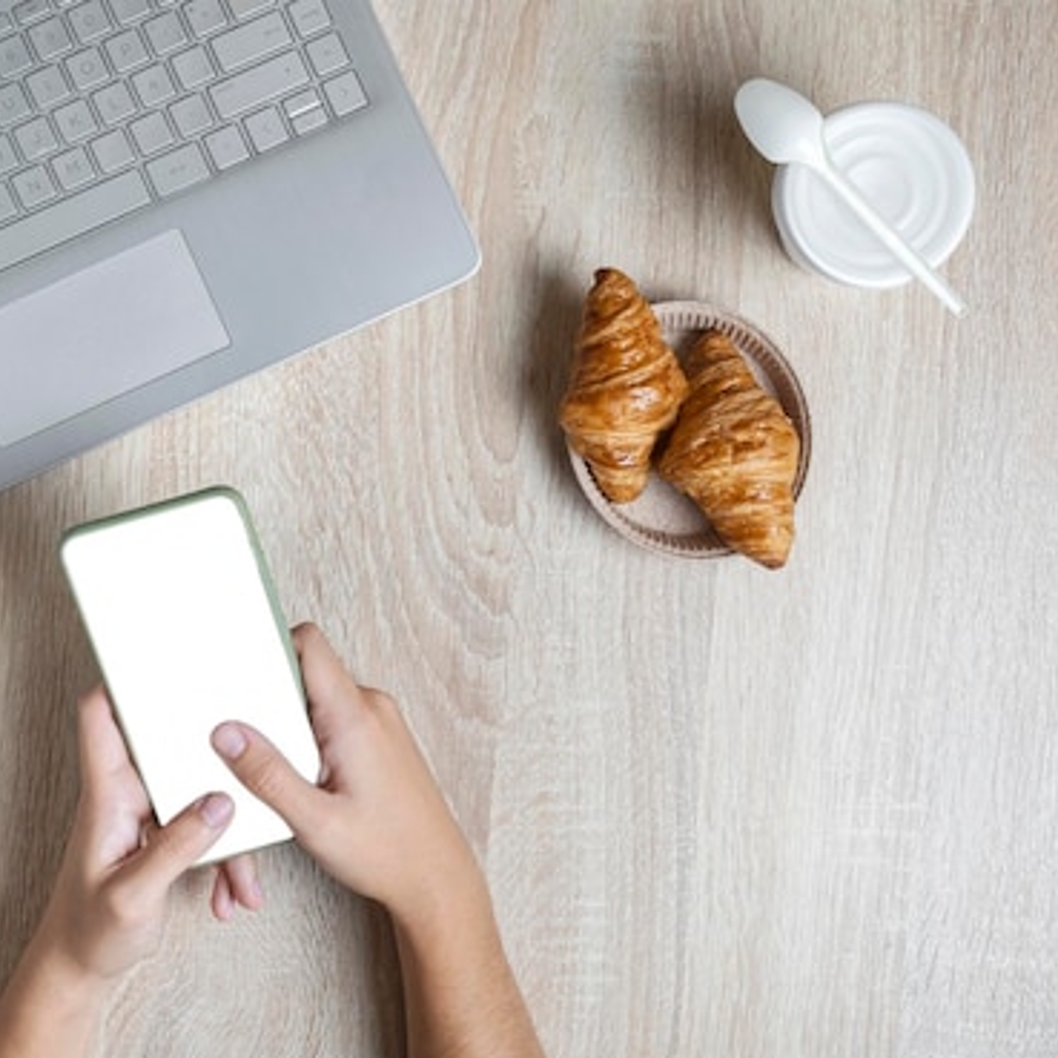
What's the camera's distance to the wicker plate?
(1) 402 millimeters
(2) 2028 millimeters
(3) 690 millimeters
(4) 1183 millimeters
4
Estimate how far the smartphone at (190, 652) lies from the laptop key at (41, 230) in the physical scene.
(1) 1112 millimeters
(2) 641 millimeters
(3) 370 millimeters
(4) 213 millimeters
4
Where along the depth axis is the laptop key at (41, 230), counting from the camera?
(1) 1163 millimeters
(2) 243 millimeters
(3) 532 millimeters
1
